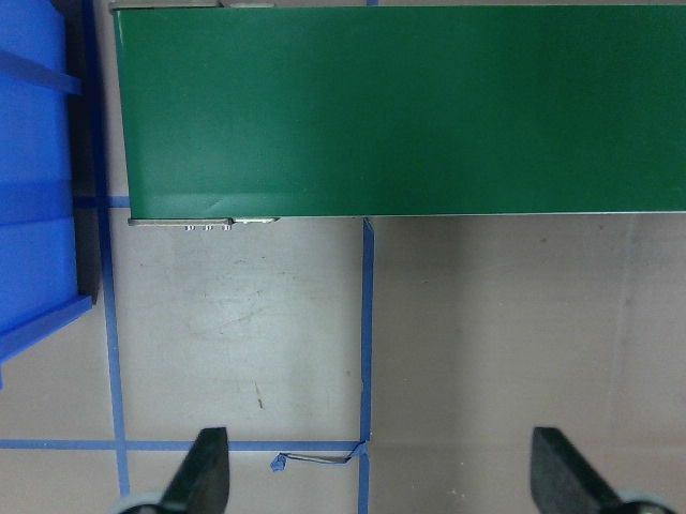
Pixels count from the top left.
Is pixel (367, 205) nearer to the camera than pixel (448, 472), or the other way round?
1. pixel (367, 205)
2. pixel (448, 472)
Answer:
1
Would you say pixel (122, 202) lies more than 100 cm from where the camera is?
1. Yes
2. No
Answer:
2
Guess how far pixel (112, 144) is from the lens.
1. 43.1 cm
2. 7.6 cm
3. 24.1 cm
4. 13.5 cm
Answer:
1
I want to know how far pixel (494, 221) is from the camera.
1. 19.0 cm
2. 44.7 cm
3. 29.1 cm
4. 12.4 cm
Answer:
2
